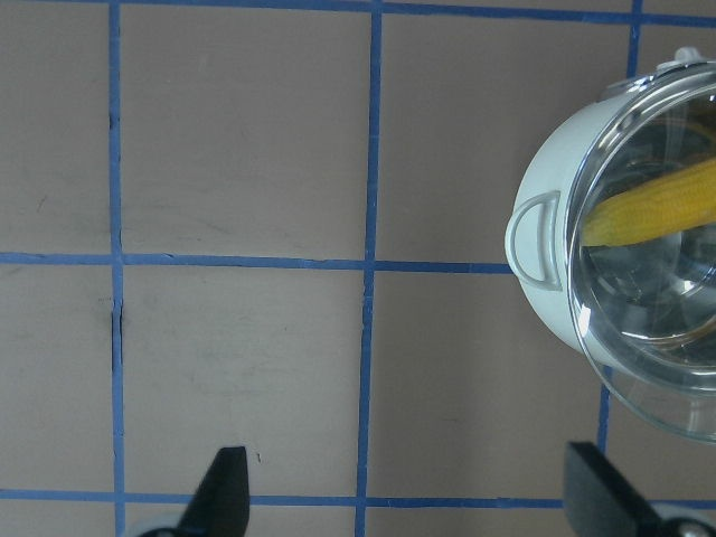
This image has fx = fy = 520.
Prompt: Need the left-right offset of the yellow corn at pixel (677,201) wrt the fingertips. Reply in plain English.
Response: It's 23.5 centimeters right.

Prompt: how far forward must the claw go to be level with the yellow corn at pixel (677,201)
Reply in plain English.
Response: Estimated 25.3 centimeters.

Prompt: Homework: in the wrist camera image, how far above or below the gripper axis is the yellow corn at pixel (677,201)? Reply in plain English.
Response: 8.5 centimeters up in the tool frame.

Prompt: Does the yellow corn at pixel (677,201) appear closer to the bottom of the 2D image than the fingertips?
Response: No.

